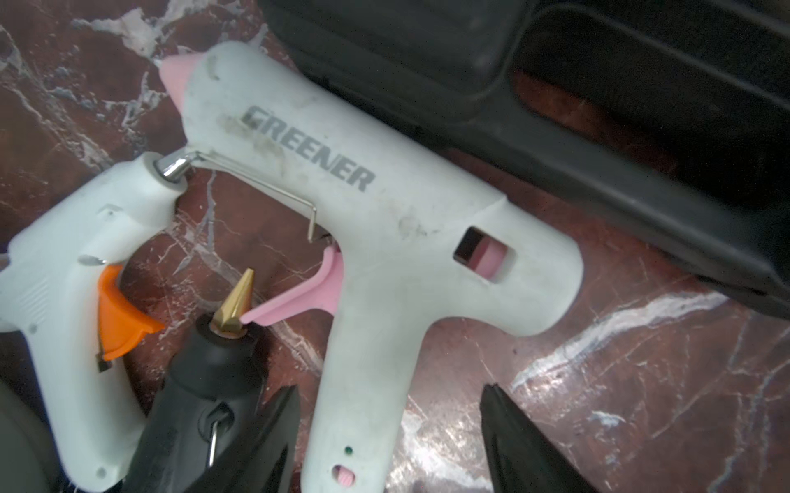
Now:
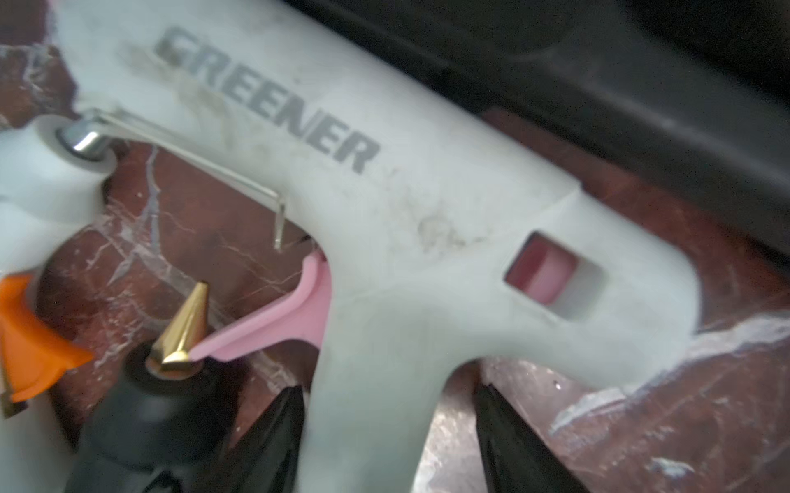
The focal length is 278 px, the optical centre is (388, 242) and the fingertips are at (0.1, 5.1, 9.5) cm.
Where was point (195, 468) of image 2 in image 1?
[243, 402]
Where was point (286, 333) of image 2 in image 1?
[310, 304]
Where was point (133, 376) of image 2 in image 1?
[202, 332]
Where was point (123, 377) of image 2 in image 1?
[195, 333]
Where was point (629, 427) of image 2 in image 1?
[571, 385]
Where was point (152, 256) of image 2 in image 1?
[207, 253]
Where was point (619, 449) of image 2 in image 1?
[565, 403]
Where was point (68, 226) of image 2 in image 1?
[153, 230]
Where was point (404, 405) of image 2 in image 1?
[392, 350]
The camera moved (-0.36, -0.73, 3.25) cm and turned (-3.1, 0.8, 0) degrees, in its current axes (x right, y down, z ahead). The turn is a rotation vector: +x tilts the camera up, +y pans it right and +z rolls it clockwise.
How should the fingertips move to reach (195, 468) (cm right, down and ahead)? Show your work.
Same point in image 1: (243, 402)
Lens distortion: small
Corrected for the turn = (243, 402) rotated by (3.1, -0.8, 0) degrees = (242, 384)
Disparity in y = 384 - 468 = -84 px
Pixels from centre = 384 - 242 = 142 px
Depth = (focal length · move down - pixels from centre · move ahead) / disparity = (278 · (-0.73) - 142 · 3.25) / (-84) = (-202.94 - 461.5) / (-84) = -664.44 / (-84) = 7.9 cm
Right of the camera ≈ -5.5 cm
Down from the camera ≈ 6.0 cm
Offset = (right, down, depth) - fingertips = (-5.5, 6.0, 7.9) - (0.1, 5.1, 9.5) = (-5.6, 0.9, -1.6) cm
Between the fingers? no
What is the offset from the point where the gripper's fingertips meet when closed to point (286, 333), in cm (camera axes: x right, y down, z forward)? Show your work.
Same point in image 1: (310, 304)
Lens distortion: small
Corrected for the turn = (310, 304) rotated by (3.1, -0.8, 0) degrees = (307, 289)
Disparity in y = 289 - 333 = -44 px
Pixels from centre = 289 - 242 = 47 px
Depth = (focal length · move down - pixels from centre · move ahead) / disparity = (278 · (-0.73) - 47 · 3.25) / (-44) = (-202.94 - 152.75) / (-44) = -355.69 / (-44) = 8.1 cm
Right of the camera ≈ -3.0 cm
Down from the camera ≈ 2.5 cm
Offset = (right, down, depth) - fingertips = (-3.0, 2.5, 8.1) - (0.1, 5.1, 9.5) = (-3.1, -2.6, -1.4) cm
Between the fingers? no
